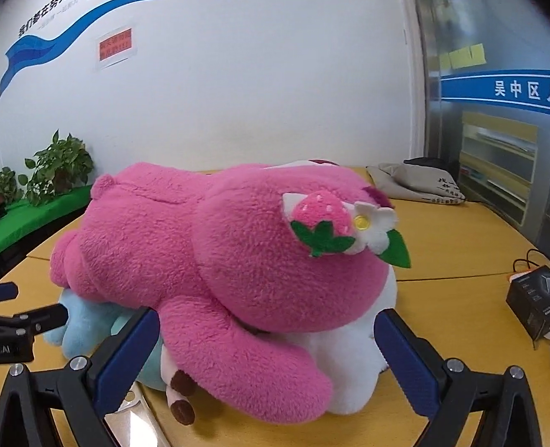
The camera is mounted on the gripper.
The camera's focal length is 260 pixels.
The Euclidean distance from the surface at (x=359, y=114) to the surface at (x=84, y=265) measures 1083 mm.
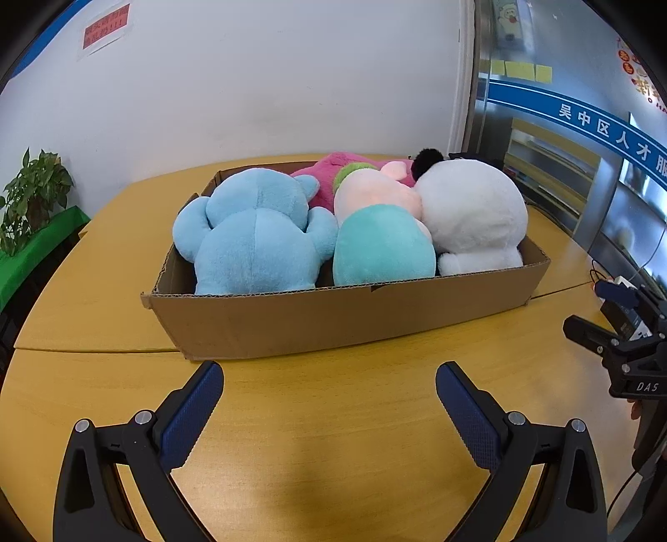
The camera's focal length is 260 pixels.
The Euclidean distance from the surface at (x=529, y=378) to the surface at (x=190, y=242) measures 372 mm.
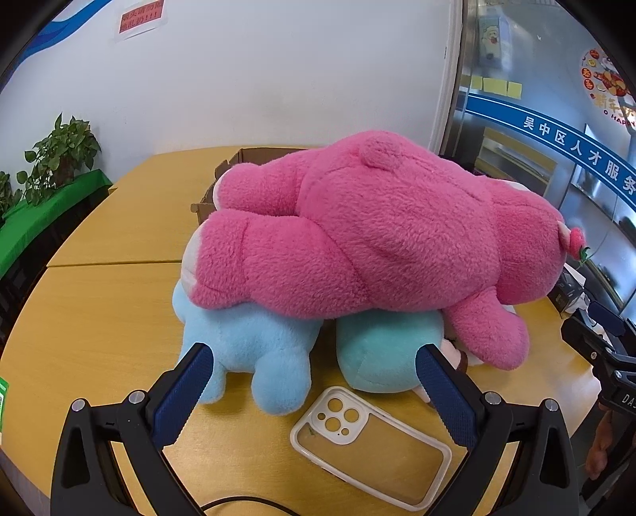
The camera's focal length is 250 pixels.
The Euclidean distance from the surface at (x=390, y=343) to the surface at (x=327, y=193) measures 116 mm.
